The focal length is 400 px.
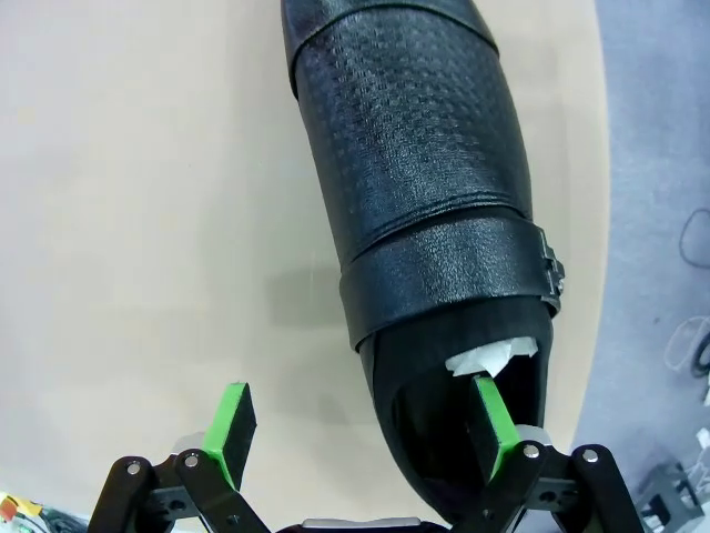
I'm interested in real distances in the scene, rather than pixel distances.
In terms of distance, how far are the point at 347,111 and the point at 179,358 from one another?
0.575ft

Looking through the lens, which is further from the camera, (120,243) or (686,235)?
(686,235)

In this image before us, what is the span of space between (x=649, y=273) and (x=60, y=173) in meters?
1.558

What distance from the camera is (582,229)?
190 millimetres

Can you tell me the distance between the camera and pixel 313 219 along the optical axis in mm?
189

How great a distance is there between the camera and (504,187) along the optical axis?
0.112 m

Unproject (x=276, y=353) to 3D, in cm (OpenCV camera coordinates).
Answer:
(-4.4, 4.4, 21.9)

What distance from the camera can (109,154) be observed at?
0.174 metres

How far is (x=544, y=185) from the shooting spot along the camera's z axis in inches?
7.16

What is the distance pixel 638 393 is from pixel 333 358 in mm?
1758

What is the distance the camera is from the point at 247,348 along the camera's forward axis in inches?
8.56

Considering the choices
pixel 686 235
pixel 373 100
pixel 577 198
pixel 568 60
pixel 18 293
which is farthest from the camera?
pixel 686 235

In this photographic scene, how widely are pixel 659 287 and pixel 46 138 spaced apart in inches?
64.81

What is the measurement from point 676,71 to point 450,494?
146.6 centimetres

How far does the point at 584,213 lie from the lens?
18.7 centimetres

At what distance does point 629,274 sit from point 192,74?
1.430 m

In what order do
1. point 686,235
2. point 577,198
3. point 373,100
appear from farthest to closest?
point 686,235 > point 577,198 > point 373,100

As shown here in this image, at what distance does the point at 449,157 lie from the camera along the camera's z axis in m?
0.111

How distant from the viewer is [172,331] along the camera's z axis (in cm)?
21.4

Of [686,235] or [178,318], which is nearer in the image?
[178,318]

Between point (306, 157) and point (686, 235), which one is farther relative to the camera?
point (686, 235)

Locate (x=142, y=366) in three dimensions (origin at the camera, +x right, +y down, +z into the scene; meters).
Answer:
(-0.134, 0.058, 0.224)

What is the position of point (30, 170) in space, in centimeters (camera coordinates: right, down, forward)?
(-19.0, -6.1, 17.4)
